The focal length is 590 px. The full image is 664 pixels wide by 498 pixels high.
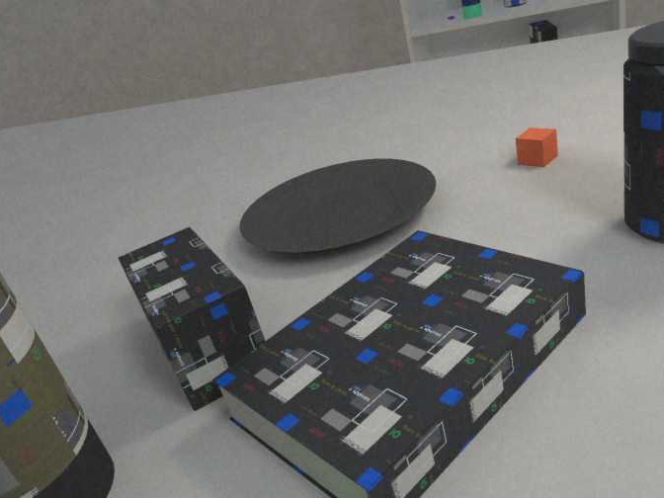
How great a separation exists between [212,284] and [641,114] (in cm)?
32.1

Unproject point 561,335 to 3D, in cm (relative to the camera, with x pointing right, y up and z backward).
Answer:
(14.9, -5.6, -38.3)

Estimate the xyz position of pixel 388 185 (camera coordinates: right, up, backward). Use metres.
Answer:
(0.063, 0.070, -0.652)

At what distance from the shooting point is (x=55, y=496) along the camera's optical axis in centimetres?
33.1

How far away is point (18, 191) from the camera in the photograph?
103.1 centimetres

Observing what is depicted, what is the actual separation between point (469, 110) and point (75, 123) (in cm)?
103.8

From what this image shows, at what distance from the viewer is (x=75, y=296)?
616 mm

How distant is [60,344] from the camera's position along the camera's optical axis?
1.766ft

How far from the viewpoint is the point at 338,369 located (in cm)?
35.9

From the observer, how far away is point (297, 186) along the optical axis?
0.69 metres

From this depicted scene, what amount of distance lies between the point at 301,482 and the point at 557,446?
143 mm

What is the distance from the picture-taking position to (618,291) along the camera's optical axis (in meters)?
0.41

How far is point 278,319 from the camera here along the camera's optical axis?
0.49 metres

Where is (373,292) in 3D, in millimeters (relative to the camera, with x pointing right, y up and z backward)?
(29, -31, -422)

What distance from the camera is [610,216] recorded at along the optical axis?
501 millimetres

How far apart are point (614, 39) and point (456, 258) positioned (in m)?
0.74

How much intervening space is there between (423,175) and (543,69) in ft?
1.38

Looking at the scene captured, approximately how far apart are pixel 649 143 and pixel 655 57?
0.196ft
